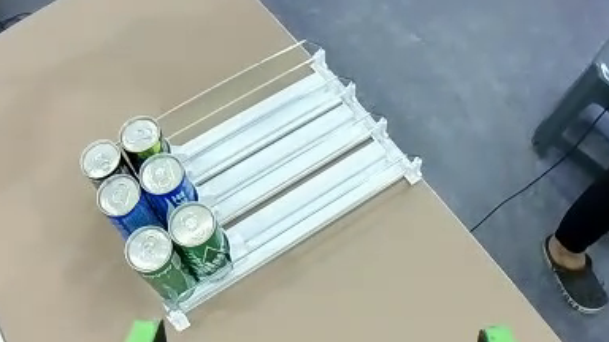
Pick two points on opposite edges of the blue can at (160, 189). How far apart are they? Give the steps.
Real size ~ 4.9 cm
Edge pixels: (146, 197), (185, 176)
Apparent size = sqrt((185 - 146)**2 + (197 - 176)**2) = 44 px
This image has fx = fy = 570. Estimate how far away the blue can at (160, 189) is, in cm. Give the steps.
Distance from the camera = focal length * real size / apparent size = 570 * 4.9 / 44 = 63.5 cm
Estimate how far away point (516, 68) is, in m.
1.958
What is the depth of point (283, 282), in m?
0.708
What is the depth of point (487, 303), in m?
0.689
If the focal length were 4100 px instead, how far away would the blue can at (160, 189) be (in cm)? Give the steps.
Distance from the camera = focal length * real size / apparent size = 4100 * 4.9 / 44 = 456.6 cm
